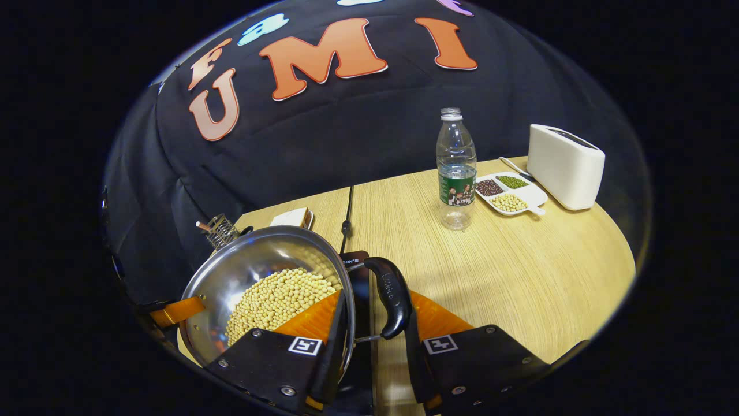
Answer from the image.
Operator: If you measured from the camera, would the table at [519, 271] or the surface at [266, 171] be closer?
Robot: table at [519, 271]
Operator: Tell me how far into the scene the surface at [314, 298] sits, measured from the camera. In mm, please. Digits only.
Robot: 186
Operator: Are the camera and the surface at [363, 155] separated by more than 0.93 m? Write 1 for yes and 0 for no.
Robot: 0
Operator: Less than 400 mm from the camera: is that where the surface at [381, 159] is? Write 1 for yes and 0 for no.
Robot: 0
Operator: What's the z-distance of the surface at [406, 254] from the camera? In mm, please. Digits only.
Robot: 299
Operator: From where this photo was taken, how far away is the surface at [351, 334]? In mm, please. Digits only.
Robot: 93
